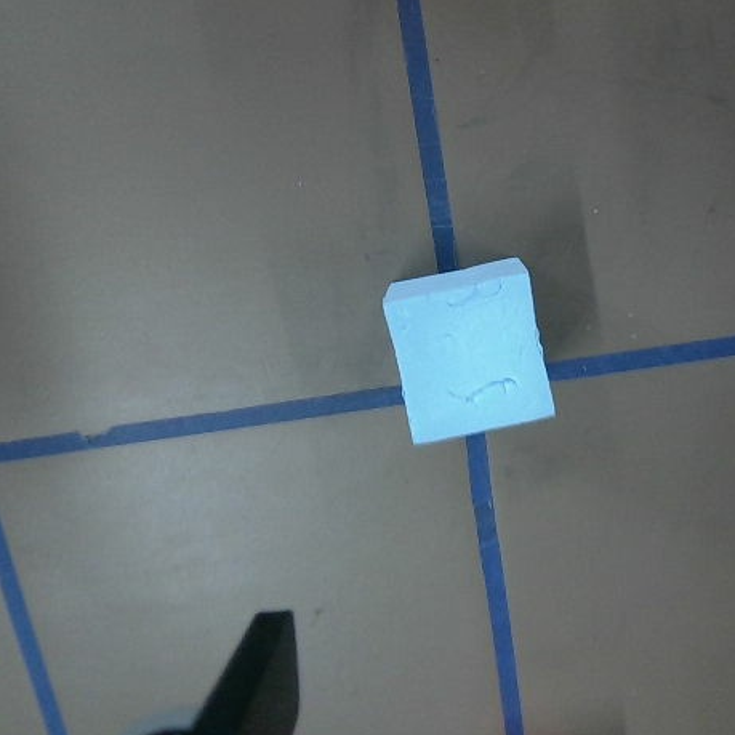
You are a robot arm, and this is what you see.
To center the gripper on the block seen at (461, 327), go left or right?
Left.

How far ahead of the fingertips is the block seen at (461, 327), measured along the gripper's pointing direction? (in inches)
Approximately 5.5 inches.

